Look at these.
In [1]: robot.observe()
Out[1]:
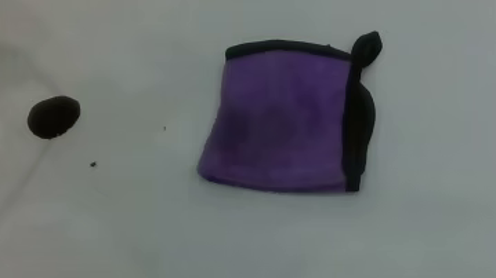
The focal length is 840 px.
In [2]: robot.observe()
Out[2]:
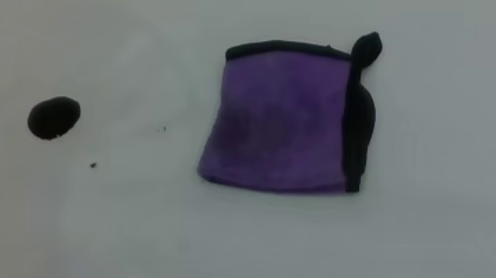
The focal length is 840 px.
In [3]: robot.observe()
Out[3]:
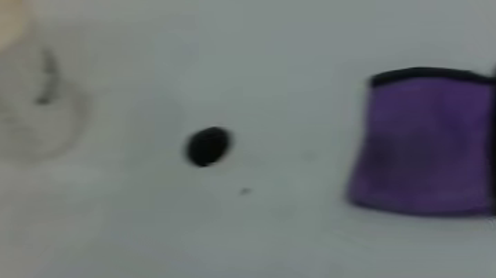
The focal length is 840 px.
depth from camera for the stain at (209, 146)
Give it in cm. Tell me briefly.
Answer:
Roughly 45.6 cm.
